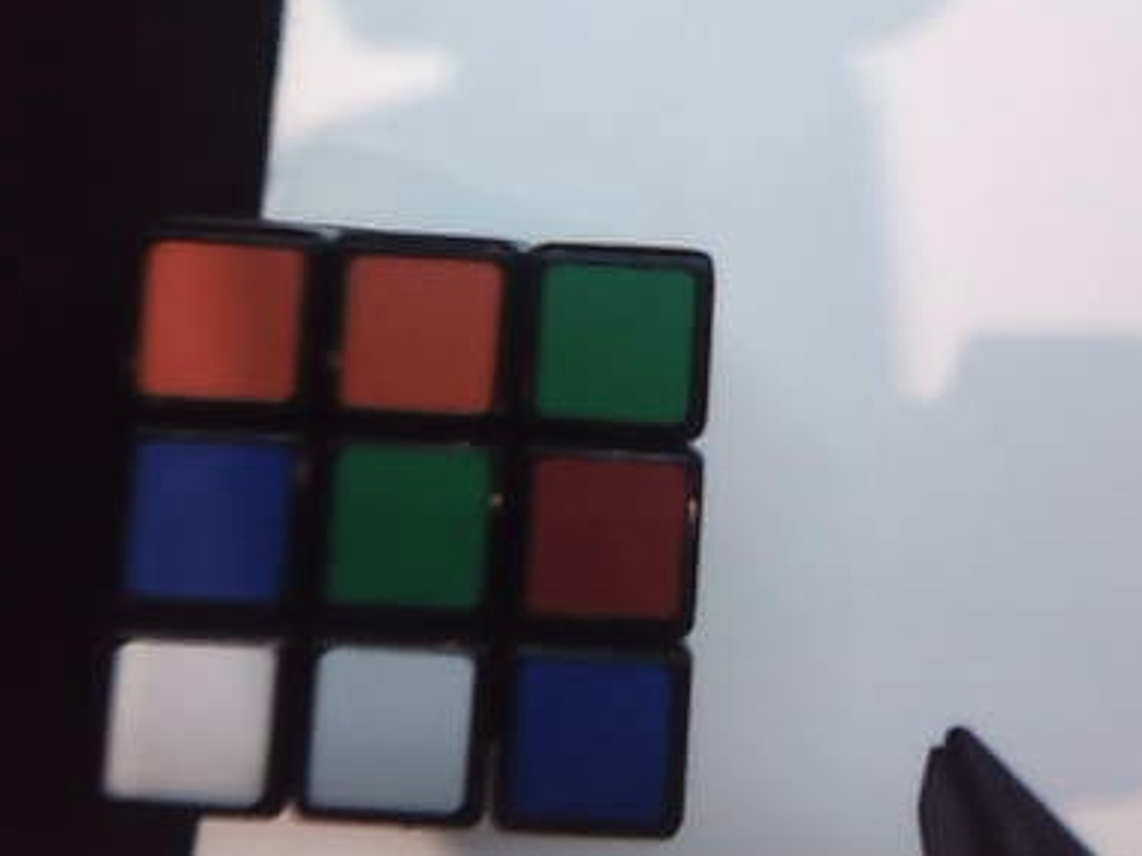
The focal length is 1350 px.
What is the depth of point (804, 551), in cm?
18.7
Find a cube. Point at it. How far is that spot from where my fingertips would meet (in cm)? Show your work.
Where the fingertips would meet: at (431, 777), depth: about 9.6 cm
Cube: at (394, 753), depth: about 12.8 cm
Ahead = object depth - fingertip depth = 12.8 - 9.6 = 3.2 cm
Right of the fingertips: about -0.7 cm
Down from the fingertips: about 1.0 cm
Straight-line distance = sqrt(ahead^2 + right^2 + down^2) = sqrt(3.2^2 + (-0.7)^2 + 1.0^2) = 3.4 cm
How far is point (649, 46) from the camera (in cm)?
18.7
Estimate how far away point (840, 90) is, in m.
0.187
